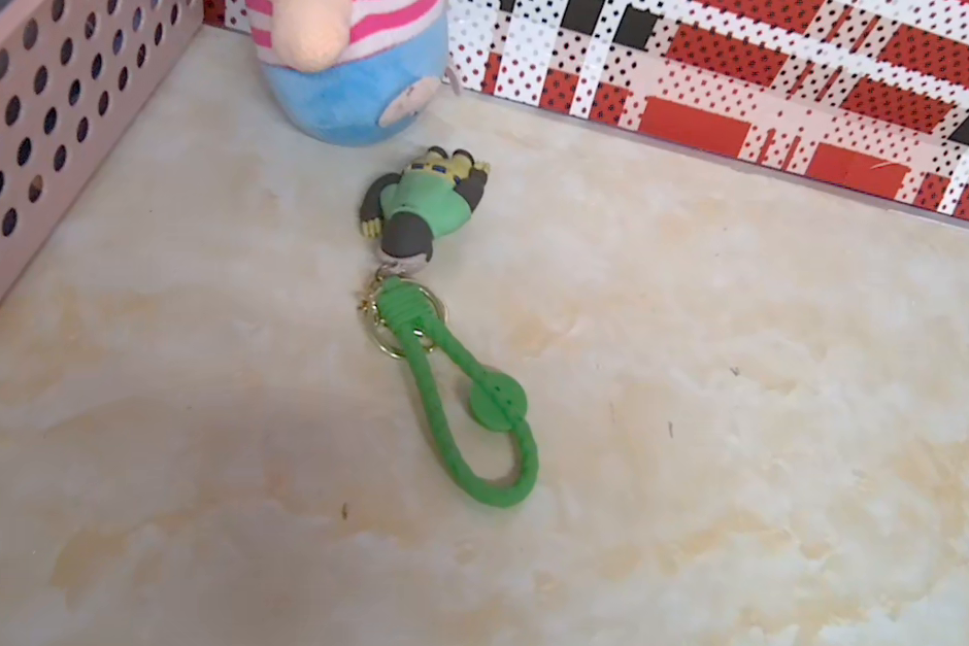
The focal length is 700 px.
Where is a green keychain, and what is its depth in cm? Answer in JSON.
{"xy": [422, 202], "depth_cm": 27.8}
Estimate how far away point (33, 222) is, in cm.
23.0
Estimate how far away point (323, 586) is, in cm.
21.2
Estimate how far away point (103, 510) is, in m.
0.20
